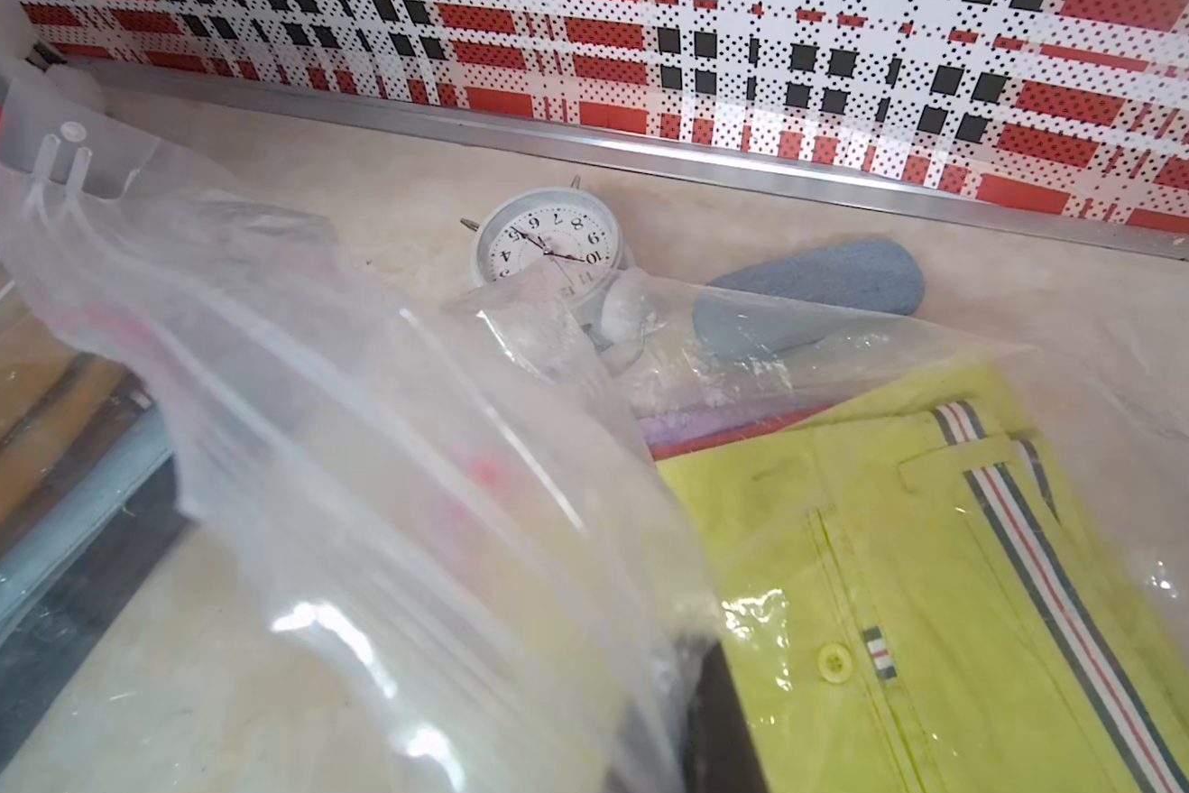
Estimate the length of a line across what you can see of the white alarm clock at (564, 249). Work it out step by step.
Actual size ≈ 10.6 cm
Opposite edges: (483, 220), (621, 270)
Apparent size = √((621 - 483)² + (270 - 220)²) = 147 px
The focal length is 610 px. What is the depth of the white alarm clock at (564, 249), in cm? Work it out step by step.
Distance from the camera = focal length × actual size / apparent size = 610 × 10.6 / 147 = 44.0 cm
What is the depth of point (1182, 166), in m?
0.458
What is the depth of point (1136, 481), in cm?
38.7
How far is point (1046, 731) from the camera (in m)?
0.253
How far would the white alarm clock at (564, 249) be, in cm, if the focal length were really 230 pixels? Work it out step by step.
Distance from the camera = focal length × actual size / apparent size = 230 × 10.6 / 147 = 16.6 cm
